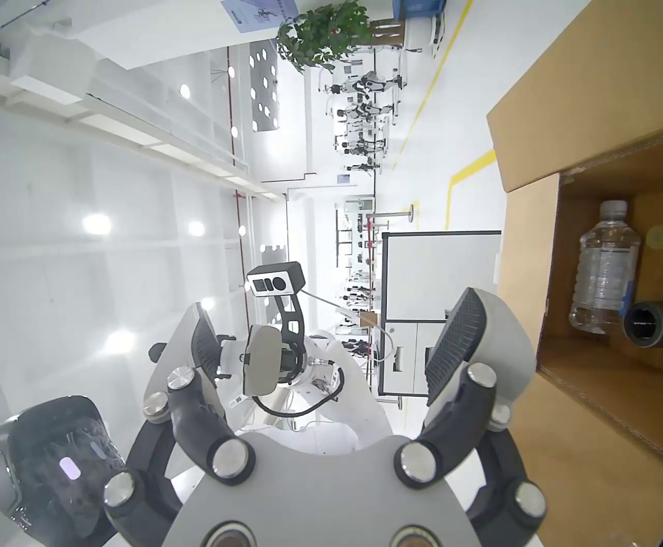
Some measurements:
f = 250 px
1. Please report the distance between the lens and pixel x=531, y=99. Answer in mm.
265 millimetres
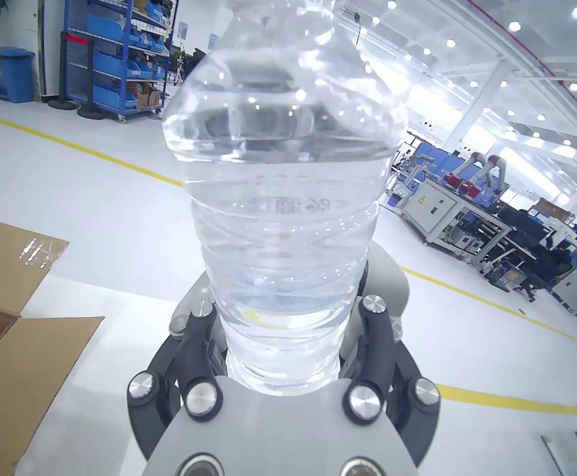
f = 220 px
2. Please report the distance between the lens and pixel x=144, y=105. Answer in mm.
3066 millimetres
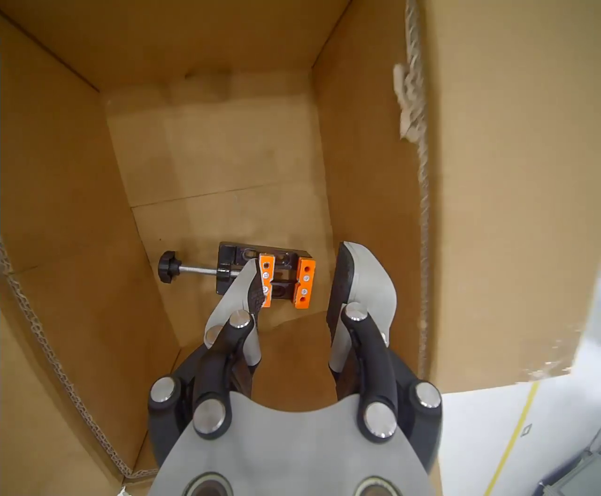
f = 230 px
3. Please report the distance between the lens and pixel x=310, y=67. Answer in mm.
237 millimetres
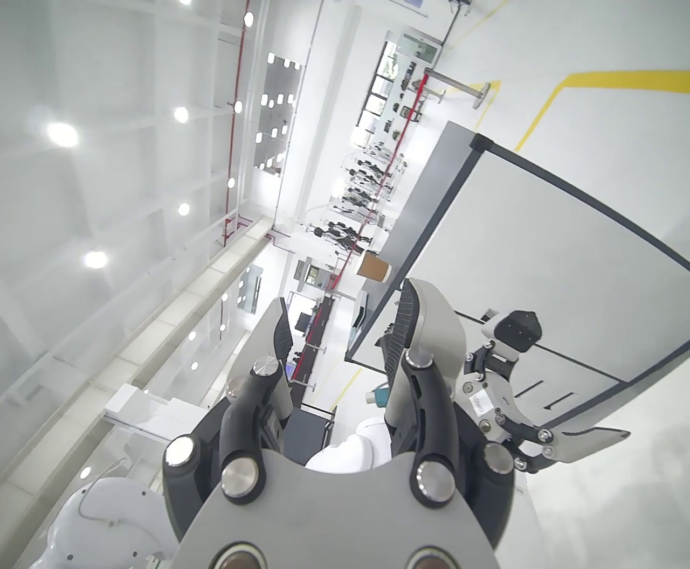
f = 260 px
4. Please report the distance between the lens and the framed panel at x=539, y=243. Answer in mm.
514 millimetres
